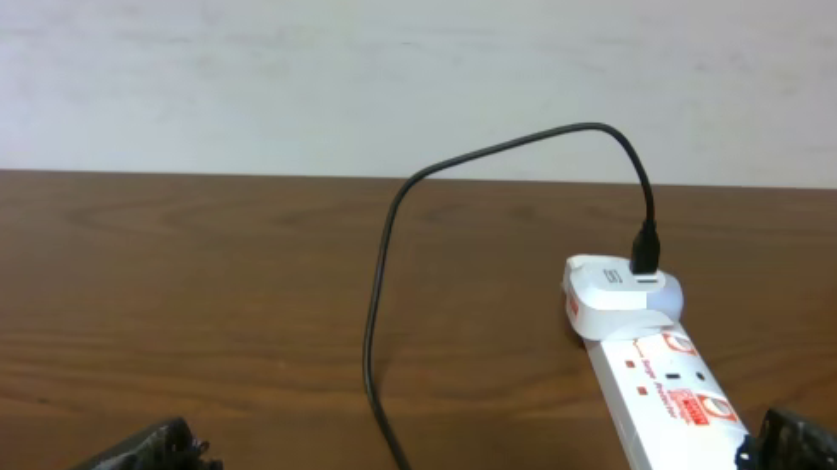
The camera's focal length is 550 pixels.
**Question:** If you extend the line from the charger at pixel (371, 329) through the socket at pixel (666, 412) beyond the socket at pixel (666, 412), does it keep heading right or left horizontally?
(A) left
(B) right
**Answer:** (B)

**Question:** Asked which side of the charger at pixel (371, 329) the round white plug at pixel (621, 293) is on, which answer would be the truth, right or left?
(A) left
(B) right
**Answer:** (B)

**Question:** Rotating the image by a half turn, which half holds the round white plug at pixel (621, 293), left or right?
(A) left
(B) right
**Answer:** (A)

